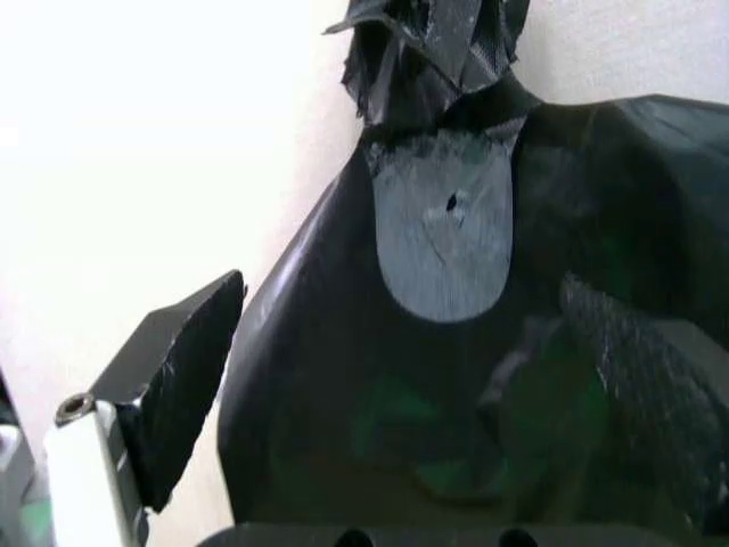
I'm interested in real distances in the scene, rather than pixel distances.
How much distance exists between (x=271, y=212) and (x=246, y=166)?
0.028 metres

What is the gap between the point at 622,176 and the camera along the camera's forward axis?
126mm

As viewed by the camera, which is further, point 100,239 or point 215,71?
point 100,239

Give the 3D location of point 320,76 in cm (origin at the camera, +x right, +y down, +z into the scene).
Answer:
(-2.2, -8.3, 20.5)

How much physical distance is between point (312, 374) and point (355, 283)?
4.7 cm

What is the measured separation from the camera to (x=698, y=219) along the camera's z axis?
0.117 meters

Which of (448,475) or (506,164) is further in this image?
(448,475)

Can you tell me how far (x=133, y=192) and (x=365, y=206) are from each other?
0.733ft

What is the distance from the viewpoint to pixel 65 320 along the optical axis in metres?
0.382

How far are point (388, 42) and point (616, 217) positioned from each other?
97mm

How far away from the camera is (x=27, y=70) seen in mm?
316

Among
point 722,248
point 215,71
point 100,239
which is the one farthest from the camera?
point 100,239

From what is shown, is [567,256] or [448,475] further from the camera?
[448,475]

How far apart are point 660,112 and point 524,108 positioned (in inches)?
1.62

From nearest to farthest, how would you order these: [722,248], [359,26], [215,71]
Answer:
1. [722,248]
2. [359,26]
3. [215,71]

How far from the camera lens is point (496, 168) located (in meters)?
0.143

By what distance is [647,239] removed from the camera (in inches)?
5.00

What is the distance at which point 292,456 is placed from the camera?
20.8 centimetres

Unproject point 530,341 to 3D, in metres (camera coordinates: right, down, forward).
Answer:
(0.068, 0.020, 0.147)

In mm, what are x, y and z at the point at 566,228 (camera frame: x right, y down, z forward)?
(77, -13, 136)

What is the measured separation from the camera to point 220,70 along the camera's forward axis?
0.233 metres

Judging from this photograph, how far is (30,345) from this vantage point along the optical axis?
16.75 inches

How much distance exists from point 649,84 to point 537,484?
130 mm
